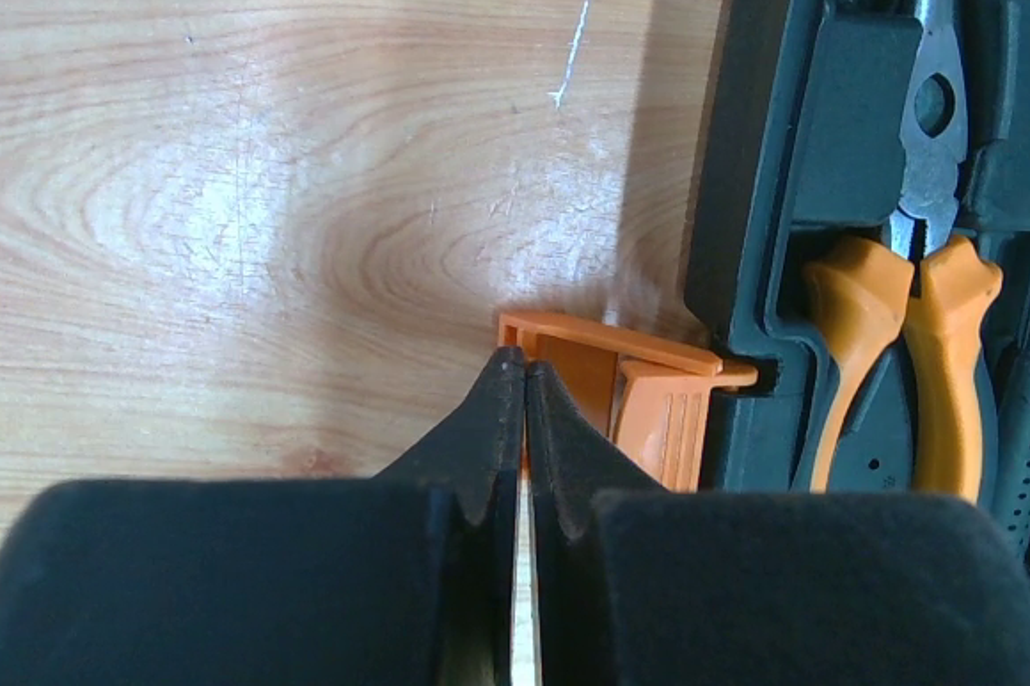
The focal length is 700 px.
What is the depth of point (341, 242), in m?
0.141
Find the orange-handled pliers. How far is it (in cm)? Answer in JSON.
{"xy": [865, 303], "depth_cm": 13.8}
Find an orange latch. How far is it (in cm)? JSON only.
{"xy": [672, 377], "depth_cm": 12.8}
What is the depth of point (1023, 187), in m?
0.143
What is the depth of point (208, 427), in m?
0.144
